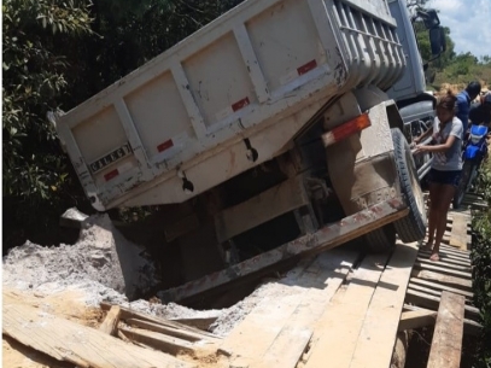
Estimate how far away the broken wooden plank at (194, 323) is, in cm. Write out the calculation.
Edges: (170, 320), (217, 318)
Physical span ≈ 26.0 cm
Span in pixels = √((217 − 170)² + (320 − 318)²) = 47 px
Focal length ≈ 550 px
Depth = focal length × physical span ÷ span in pixels = 550 × 26.0 ÷ 47 = 304.3 cm
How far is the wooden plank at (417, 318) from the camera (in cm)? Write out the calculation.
Edges: (399, 321), (436, 317)
Physical span ≈ 20.3 cm
Span in pixels = √((436 − 399)² + (321 − 317)²) = 37 px
Depth = focal length × physical span ÷ span in pixels = 550 × 20.3 ÷ 37 = 301.8 cm
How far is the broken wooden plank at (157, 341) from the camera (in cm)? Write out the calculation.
Edges: (119, 329), (195, 352)
Physical span ≈ 37.2 cm
Span in pixels = √((195 − 119)² + (352 − 329)²) = 79 px
Depth = focal length × physical span ÷ span in pixels = 550 × 37.2 ÷ 79 = 259.0 cm
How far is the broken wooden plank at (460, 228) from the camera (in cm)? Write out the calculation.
Edges: (463, 212), (459, 248)
Physical span ≈ 30.4 cm
Span in pixels = √((463 − 459)² + (248 − 212)²) = 36 px
Depth = focal length × physical span ÷ span in pixels = 550 × 30.4 ÷ 36 = 464.4 cm
